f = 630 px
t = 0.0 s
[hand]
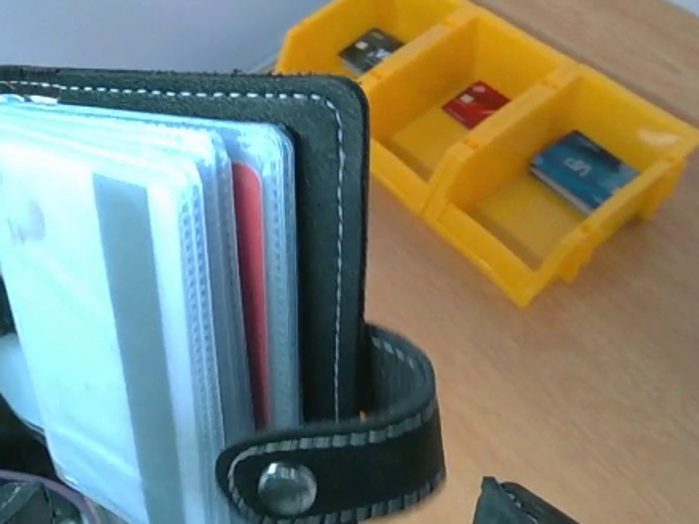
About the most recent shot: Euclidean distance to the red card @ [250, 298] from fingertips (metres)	0.035
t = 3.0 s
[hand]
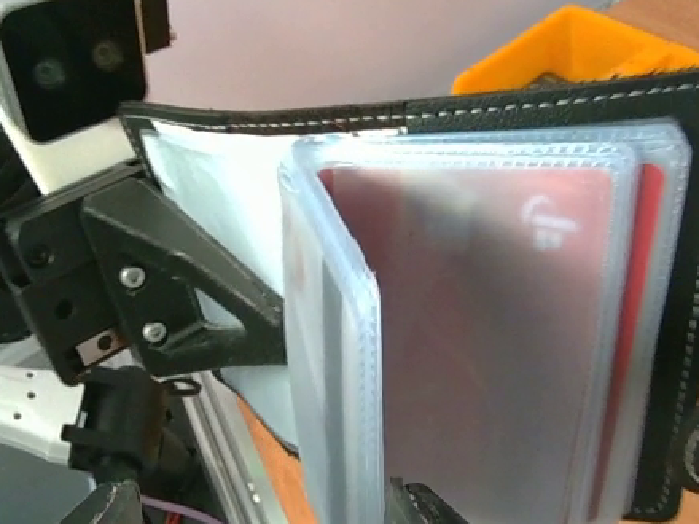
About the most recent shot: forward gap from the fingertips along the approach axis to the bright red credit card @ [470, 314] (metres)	0.035
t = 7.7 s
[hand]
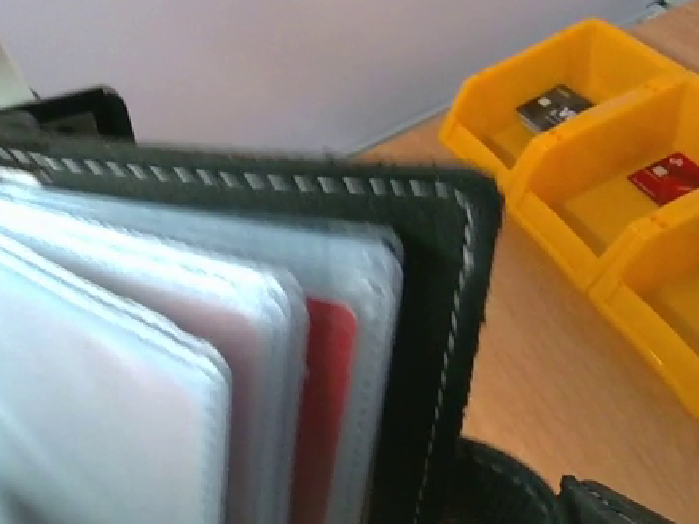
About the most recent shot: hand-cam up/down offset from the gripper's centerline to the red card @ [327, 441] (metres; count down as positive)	-0.025
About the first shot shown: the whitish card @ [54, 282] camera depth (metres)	0.122
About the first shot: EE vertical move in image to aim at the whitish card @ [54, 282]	up
